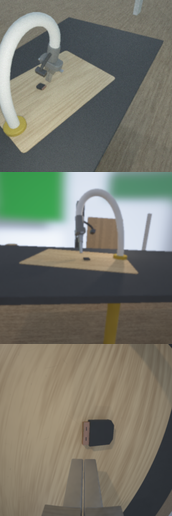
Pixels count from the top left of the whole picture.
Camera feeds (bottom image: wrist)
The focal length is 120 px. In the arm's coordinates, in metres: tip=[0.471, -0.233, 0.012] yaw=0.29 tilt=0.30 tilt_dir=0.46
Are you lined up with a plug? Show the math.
Plug: at (97, 432)
Going straight down, the gripper lands at: (76, 451)
Offset right in the picture ≈ 0.026 m
Offset up in the picture ≈ 0.030 m
Picture right, in the arm's axes = (cos(yaw), sin(yaw)) = (cos(0.29), sin(0.29)) = (0.958, 0.286)
Picture up, in the arm's axes = (-sin(yaw), cos(yaw)) = (-0.286, 0.958)
Move = offset right * picture right + offset up * picture up = 0.026 * (0.958, 0.286) + 0.030 * (-0.286, 0.958) = (0.016, 0.036) m
New position = tip + move = (0.471, -0.233) + (0.016, 0.036) = (0.487, -0.197) m
Length of the move = sqrt(0.016^2 + 0.036^2) = 0.039 m
Lined up (within 0.02 m)? 0.039 >= 0.02, so no
